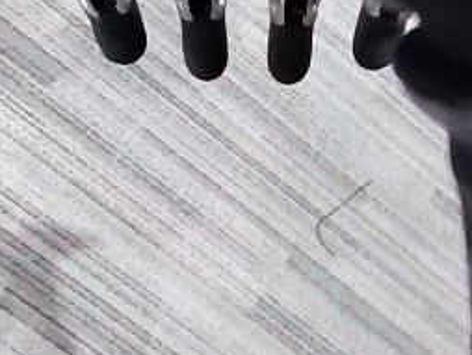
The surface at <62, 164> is 0.0 inches above the floor.
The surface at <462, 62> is 21.3 inches above the floor.
